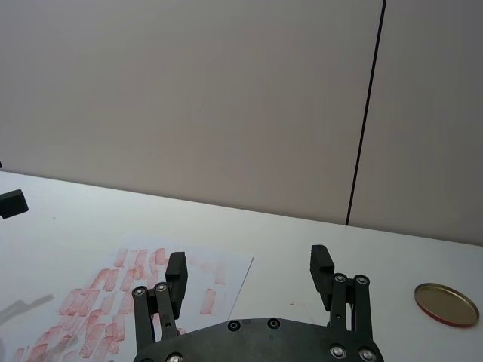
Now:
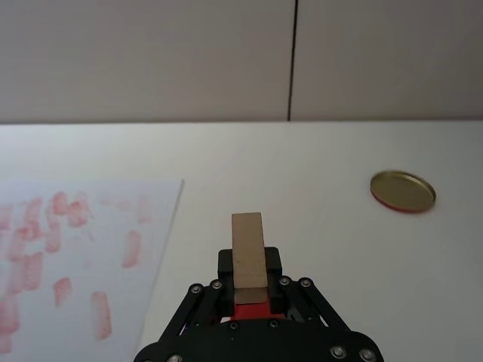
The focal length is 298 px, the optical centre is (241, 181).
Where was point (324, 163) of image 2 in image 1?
[374, 266]
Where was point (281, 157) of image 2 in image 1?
[337, 254]
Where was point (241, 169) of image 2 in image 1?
[301, 257]
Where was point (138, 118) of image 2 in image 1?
[224, 202]
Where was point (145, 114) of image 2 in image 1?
[230, 200]
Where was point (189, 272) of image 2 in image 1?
hidden
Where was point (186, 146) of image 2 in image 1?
[259, 231]
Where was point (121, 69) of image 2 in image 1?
[221, 166]
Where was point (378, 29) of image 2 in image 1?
[427, 165]
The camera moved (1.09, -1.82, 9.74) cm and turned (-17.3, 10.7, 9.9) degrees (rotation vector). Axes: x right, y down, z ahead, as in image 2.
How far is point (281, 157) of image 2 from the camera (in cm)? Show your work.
In image 1: (337, 254)
Lens distortion: small
Without the rotation = (337, 254) rotated by (17.3, -10.7, -9.9) degrees = (280, 150)
Parallax in y = 150 - 157 = -7 px, too small to triangulate
Depth by eye ≈ 37.2 cm
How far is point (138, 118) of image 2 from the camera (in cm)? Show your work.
In image 1: (224, 202)
Lens distortion: small
Without the rotation = (224, 202) rotated by (17.3, -10.7, -9.9) degrees = (162, 118)
Parallax in x = 162 - 138 = 24 px
Pixels from centre = 162 - 241 = -79 px
Depth = (focal length × move right - pixels from centre × move ahead) / parallax = (298 × 1.09 - (-79) × 9.74) / 24 = (324.82 - (-769.46)) / 24 = 1094.28 / 24 = 45.6 cm
